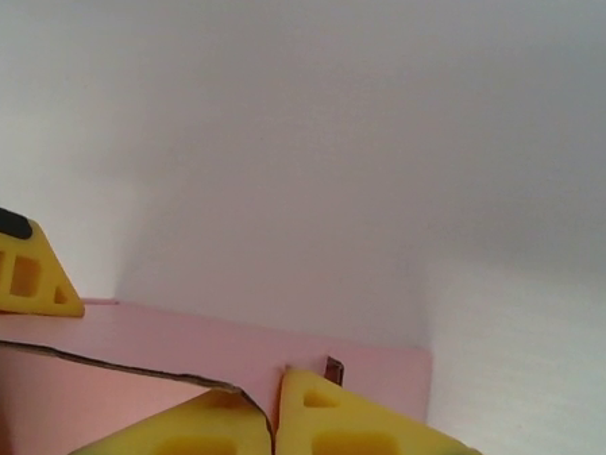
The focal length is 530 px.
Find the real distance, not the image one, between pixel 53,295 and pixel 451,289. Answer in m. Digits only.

0.133

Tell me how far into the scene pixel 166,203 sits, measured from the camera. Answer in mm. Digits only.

249

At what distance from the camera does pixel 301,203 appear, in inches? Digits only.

8.7

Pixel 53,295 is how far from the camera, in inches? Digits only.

6.0

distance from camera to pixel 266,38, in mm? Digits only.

240

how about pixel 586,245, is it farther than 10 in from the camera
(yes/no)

no

